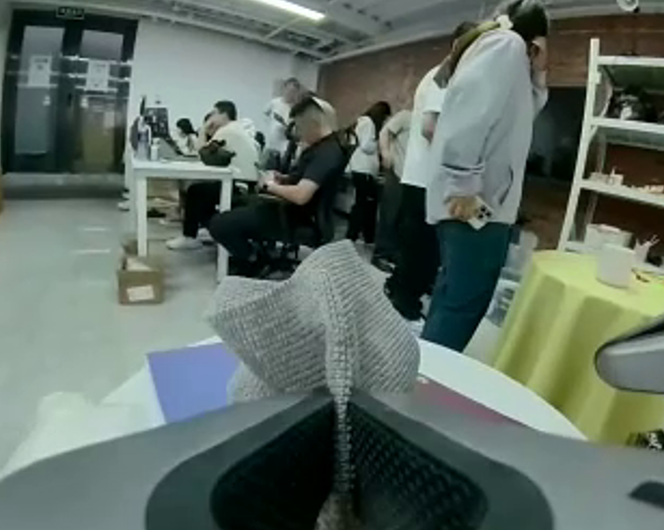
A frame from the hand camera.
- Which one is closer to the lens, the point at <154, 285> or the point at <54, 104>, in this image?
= point at <154, 285>
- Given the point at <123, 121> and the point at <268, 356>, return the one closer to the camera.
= point at <268, 356>
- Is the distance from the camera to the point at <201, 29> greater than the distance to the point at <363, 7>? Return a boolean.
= true
